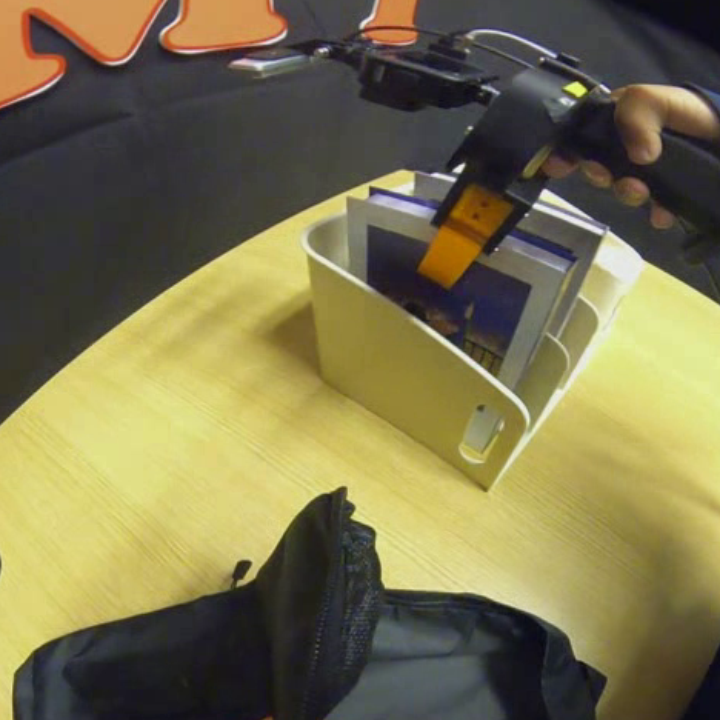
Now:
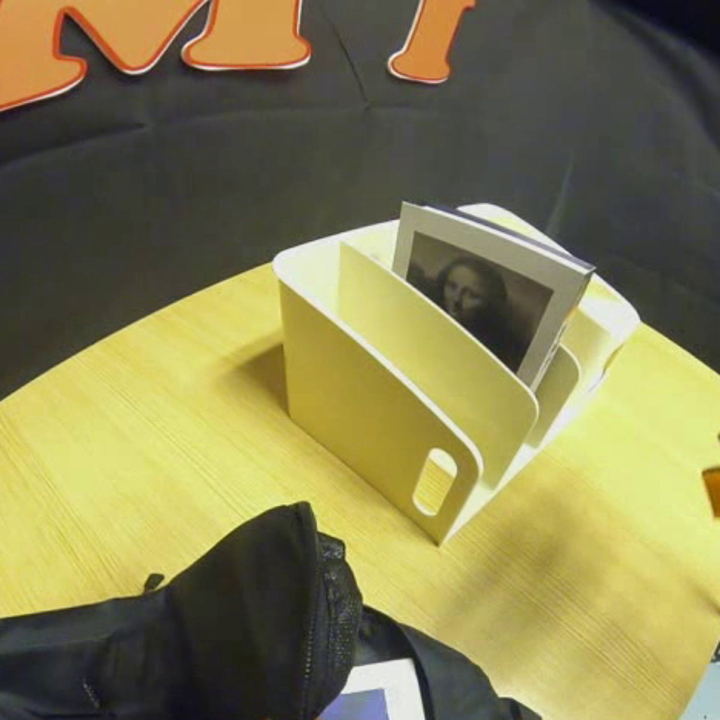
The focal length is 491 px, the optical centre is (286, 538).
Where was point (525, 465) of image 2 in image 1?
[555, 406]
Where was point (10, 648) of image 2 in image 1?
[105, 655]
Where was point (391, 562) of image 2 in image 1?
[446, 511]
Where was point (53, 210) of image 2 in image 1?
[52, 206]
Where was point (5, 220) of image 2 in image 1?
[5, 224]
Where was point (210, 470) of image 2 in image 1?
[258, 443]
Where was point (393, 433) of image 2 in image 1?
[432, 388]
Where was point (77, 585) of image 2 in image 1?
[153, 576]
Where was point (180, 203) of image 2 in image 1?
[176, 184]
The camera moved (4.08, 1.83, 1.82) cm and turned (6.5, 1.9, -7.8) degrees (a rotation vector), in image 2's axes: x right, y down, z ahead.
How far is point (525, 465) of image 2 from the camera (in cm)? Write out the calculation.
Match in image 1: (555, 406)
Lens distortion: too large to triangulate
Depth by eye ≈ 46.4 cm
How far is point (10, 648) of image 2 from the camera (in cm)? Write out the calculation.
Match in image 1: (105, 655)
Lens distortion: too large to triangulate
Depth by eye ≈ 31.0 cm
